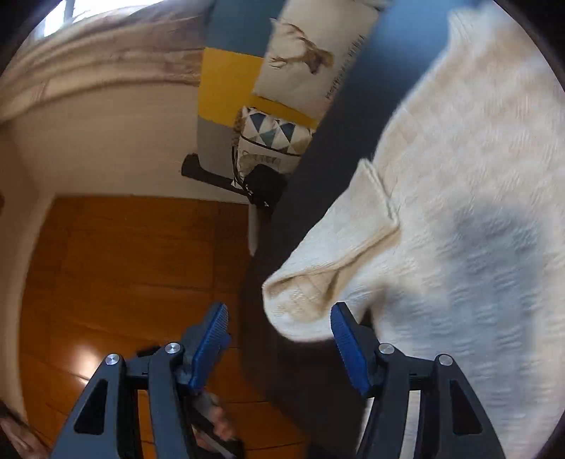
(1) How far off is the point at (297, 134) from whoever took this picture (mm)? A rough figure will do.
Solution: 800
(2) Is the point at (307, 417) more distant from the camera than 100 mm? Answer yes or no.
Solution: yes
(3) Camera-to-point at (329, 392) range (mm)? A rough figure will do.
Solution: 223
(4) Guess how far the point at (193, 289) is from the lens. [mm] A rough figure will do.
Solution: 1404
(5) depth of the point at (168, 190) relative to the point at (415, 194), how much more
[mm] A rough figure will do.
Solution: 1489
